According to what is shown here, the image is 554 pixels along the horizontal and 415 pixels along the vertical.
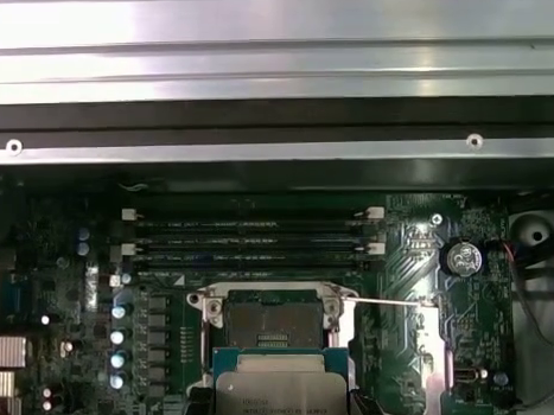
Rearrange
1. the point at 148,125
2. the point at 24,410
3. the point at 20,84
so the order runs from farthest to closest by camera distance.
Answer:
the point at 20,84 > the point at 24,410 > the point at 148,125

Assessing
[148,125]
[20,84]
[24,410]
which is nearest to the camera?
[148,125]

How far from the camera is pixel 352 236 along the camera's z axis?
0.282 metres

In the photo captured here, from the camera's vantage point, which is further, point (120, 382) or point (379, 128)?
point (120, 382)

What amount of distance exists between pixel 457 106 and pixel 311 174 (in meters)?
0.109

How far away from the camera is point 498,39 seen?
0.323 meters

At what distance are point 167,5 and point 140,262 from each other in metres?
0.177

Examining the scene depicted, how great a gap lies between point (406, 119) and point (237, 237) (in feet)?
0.531

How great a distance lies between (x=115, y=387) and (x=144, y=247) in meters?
0.083

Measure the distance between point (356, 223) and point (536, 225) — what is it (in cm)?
12.0

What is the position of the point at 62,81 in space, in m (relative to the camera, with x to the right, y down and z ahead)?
(-0.147, -0.086, 0.313)

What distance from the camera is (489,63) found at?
32.2cm

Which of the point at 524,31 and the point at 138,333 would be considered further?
the point at 524,31

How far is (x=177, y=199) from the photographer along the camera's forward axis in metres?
0.285

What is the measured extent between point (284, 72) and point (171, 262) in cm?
14.6

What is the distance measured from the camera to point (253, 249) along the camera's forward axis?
0.925 ft

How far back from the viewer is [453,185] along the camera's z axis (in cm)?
27.8

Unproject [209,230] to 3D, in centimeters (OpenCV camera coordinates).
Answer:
(-4.1, 1.4, 28.2)

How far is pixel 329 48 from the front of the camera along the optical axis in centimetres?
32.0

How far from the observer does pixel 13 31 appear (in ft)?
1.032

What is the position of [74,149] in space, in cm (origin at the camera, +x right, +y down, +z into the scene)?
(-6.1, -1.7, 13.8)

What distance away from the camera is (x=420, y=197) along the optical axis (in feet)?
0.951

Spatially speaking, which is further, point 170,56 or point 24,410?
point 170,56
